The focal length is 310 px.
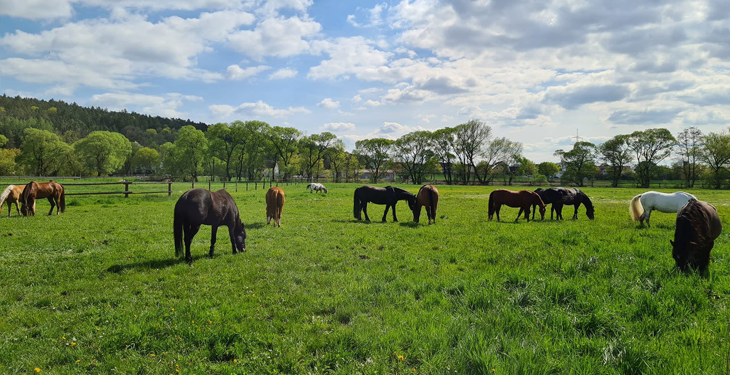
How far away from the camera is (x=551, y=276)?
18.0ft

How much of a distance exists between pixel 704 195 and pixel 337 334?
47.1 metres

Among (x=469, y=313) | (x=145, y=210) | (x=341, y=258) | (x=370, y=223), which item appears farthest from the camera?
(x=145, y=210)

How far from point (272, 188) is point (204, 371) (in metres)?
9.91

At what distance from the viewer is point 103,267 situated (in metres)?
6.41

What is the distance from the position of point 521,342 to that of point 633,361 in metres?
0.99

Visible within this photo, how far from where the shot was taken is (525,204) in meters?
14.1

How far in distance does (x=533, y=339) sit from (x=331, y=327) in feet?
7.87

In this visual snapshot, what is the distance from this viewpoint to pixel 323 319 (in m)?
4.18

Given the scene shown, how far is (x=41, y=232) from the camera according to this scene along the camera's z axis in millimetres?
9680

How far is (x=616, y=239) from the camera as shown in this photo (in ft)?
29.0

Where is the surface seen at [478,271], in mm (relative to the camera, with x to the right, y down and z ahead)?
(2268, 1680, 6113)

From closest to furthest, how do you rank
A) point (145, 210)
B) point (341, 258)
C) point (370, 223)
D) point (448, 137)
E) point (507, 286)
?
point (507, 286) < point (341, 258) < point (370, 223) < point (145, 210) < point (448, 137)

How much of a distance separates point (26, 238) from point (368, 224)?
412 inches

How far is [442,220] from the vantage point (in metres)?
14.1

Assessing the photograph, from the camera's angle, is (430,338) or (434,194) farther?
(434,194)

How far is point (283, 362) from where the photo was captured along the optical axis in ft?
10.5

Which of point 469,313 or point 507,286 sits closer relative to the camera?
point 469,313

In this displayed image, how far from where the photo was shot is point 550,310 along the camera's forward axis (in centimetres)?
422

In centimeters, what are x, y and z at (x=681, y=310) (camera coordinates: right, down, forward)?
(419, 163, 407)

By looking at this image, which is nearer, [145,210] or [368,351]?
[368,351]

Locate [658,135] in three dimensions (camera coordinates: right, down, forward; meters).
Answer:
(60.39, -10.72, 63.31)

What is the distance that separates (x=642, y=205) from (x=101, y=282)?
17.5 m
